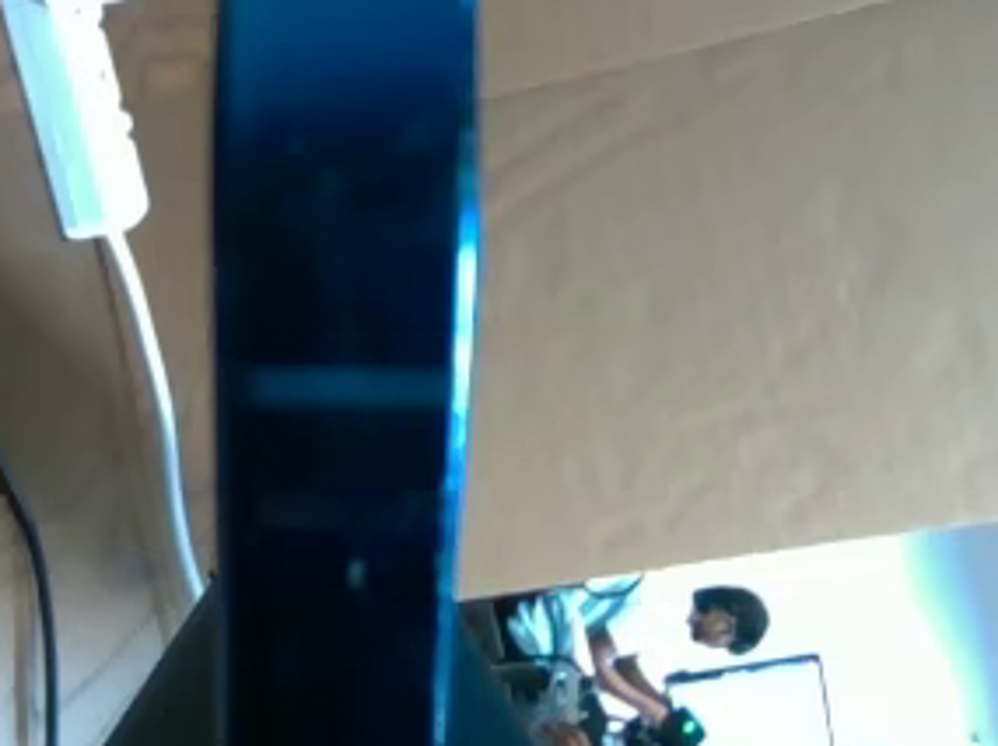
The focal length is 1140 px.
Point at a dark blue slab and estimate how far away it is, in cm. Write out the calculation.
Pixel: (341, 299)
Opposite edges: (215, 369), (467, 369)
Size in the image = 467 − 215 = 252 px
Physical size ≈ 1.2 cm
Distance from the camera = focal length × physical size ÷ size in the image = 1140 × 1.2 ÷ 252 = 5.4 cm
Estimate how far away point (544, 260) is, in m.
0.928
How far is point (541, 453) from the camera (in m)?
0.954
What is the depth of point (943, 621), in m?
3.021
